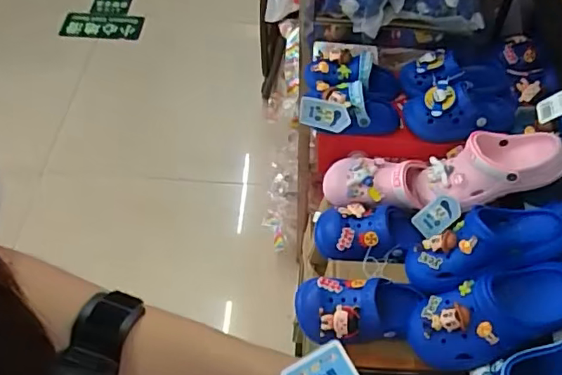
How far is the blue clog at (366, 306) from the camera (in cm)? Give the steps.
Opposite edges: (294, 298), (423, 298)
Actual size ≈ 17.7 cm
Apparent size = 423 - 294 = 129 px
Focal length ≈ 540 px
Distance from the camera = focal length × actual size / apparent size = 540 × 17.7 / 129 = 74.1 cm
